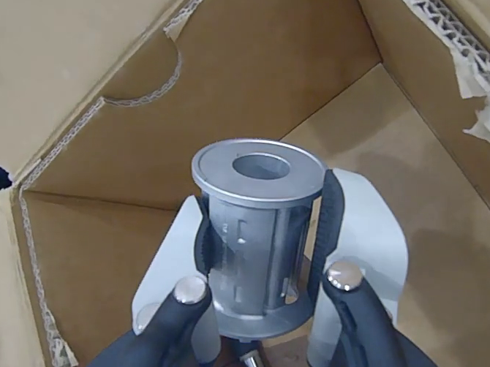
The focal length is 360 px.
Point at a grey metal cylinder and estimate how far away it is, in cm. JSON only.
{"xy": [257, 208], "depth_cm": 10.5}
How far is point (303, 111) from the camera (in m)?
0.280
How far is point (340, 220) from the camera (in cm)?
10.0
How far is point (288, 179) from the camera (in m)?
0.116
